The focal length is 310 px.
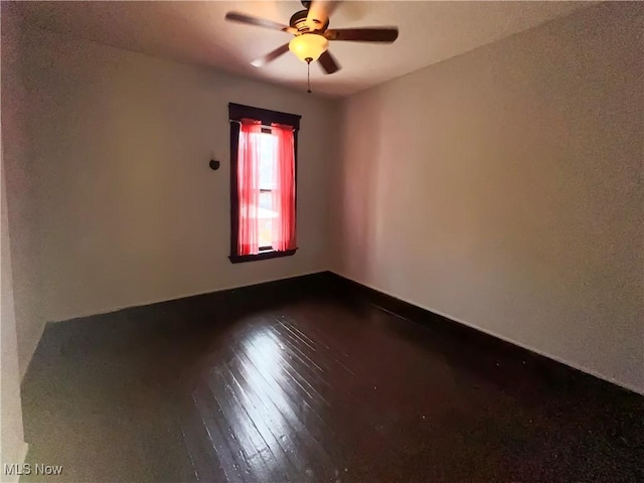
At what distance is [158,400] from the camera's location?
1.98 m

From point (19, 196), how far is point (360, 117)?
132 inches

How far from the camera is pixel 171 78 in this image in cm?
306

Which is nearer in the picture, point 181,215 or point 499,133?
point 499,133

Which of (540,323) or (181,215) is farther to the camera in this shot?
(181,215)

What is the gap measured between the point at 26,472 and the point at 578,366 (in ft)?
10.9

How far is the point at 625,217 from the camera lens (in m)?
1.98

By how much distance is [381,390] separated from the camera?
84.9 inches

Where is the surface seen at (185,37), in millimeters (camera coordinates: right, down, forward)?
(-1123, -1678, 2553)

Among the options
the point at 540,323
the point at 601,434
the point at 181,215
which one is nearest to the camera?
the point at 601,434

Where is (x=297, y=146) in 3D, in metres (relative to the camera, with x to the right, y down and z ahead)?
(-0.32, -1.23, 4.02)

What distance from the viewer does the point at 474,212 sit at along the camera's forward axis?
9.20 feet

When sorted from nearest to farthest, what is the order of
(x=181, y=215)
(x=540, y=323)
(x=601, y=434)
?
(x=601, y=434), (x=540, y=323), (x=181, y=215)

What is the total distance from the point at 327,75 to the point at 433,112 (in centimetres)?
119

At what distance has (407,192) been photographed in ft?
11.1

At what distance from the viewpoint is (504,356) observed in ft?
8.49

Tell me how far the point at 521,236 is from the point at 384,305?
1669 mm

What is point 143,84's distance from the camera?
115 inches

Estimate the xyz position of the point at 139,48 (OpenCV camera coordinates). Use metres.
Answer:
(-1.64, -1.73, 2.79)

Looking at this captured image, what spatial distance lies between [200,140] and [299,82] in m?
1.31

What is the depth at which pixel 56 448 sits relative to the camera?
5.25 ft

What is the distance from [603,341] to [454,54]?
2565 mm
